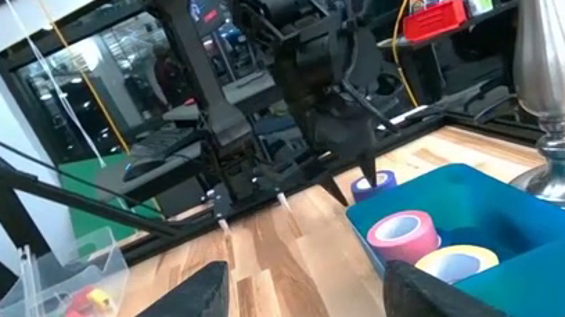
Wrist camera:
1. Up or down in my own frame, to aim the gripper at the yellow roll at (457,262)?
down
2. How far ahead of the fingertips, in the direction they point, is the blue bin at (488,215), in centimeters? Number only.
29.1
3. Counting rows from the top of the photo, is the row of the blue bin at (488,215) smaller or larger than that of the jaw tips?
Smaller.
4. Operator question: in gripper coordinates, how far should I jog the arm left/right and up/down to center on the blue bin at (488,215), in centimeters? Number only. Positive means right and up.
(18.9, -10.1)
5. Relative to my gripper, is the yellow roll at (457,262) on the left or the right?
right
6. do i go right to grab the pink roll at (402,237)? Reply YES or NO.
YES.
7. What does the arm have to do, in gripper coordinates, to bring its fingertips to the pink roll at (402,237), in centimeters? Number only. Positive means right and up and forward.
(9.2, -9.5, 23.0)
